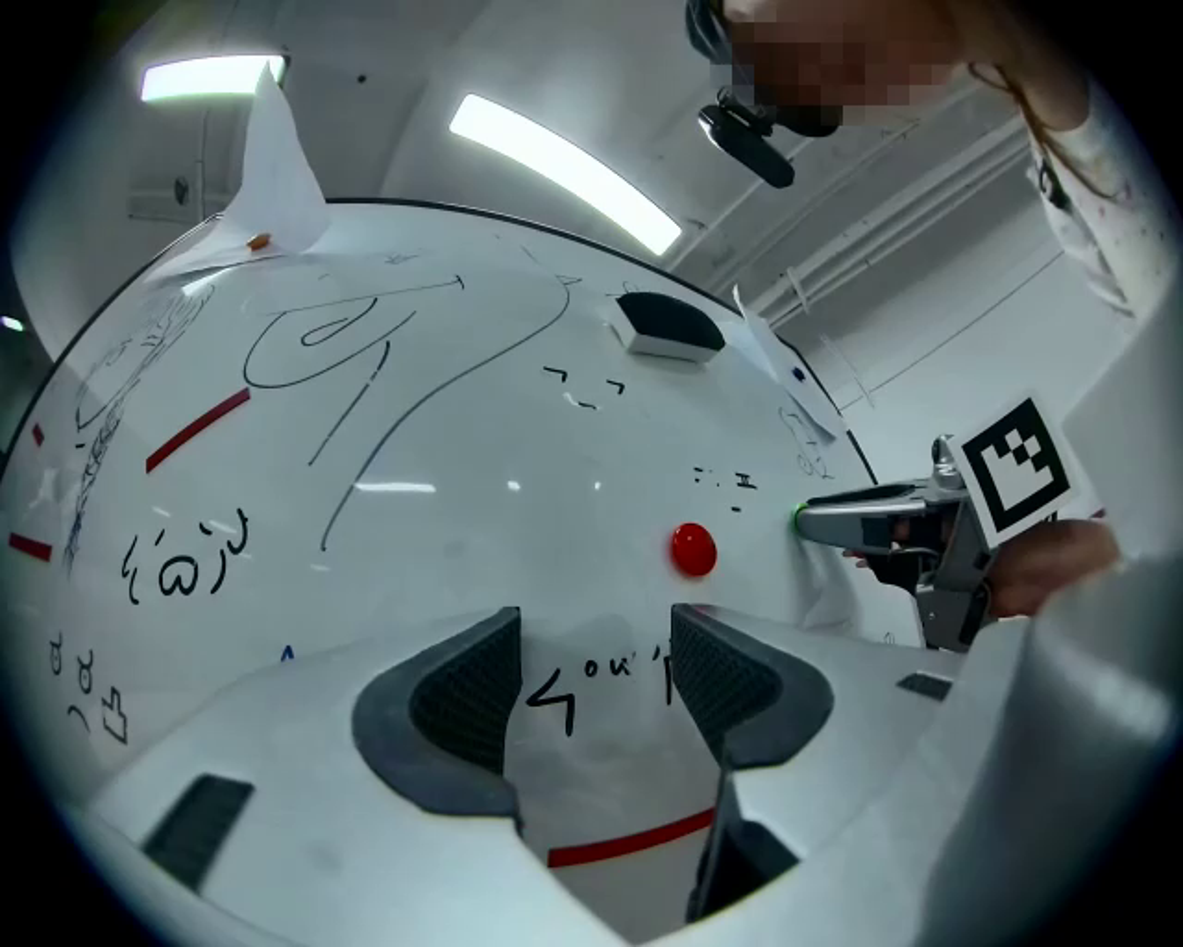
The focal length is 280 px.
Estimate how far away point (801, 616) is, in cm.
16.1
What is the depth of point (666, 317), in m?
0.224
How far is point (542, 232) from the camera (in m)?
0.320
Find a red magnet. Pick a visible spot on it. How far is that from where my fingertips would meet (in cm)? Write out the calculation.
Where the fingertips would meet: pixel (614, 600), depth ≈ 11.0 cm
Red magnet: pixel (692, 548), depth ≈ 14.4 cm
Ahead = object depth − fingertip depth = 14.4 − 11.0 = 3.4 cm
Right of the fingertips ≈ 4.4 cm
Down from the fingertips ≈ -1.2 cm
Distance = √(ahead² + right² + down²) = √(3.4² + 4.4² + (-1.2)²) = 5.7 cm
